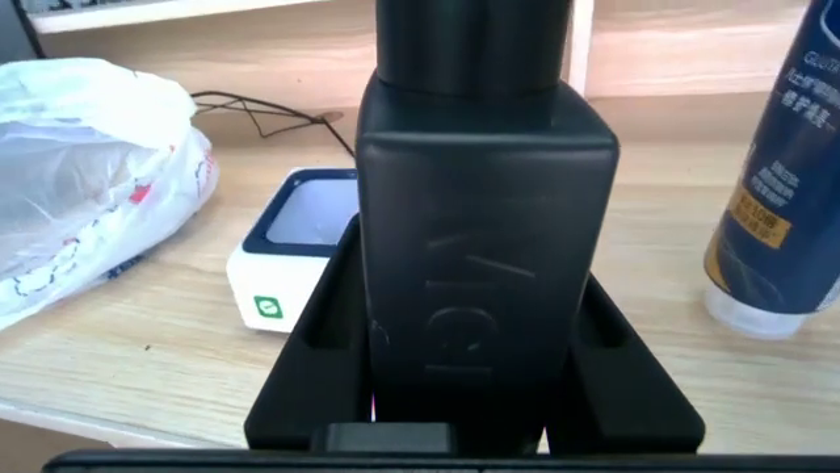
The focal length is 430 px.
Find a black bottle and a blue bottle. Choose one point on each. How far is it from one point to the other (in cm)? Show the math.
Black bottle: at (488, 146), depth ~ 5.5 cm
Blue bottle: at (775, 247), depth ~ 19.2 cm
Difference across the image ~ 15.3 cm
Depth difference = 19.2 - 5.5 = 13.7 cm
Distance = sqrt(difference across the image**2 + depth difference**2) = sqrt(15.3**2 + 13.7**2) = 20.5 cm
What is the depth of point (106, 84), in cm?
44.3
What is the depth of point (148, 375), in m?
0.282
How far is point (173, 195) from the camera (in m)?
0.385
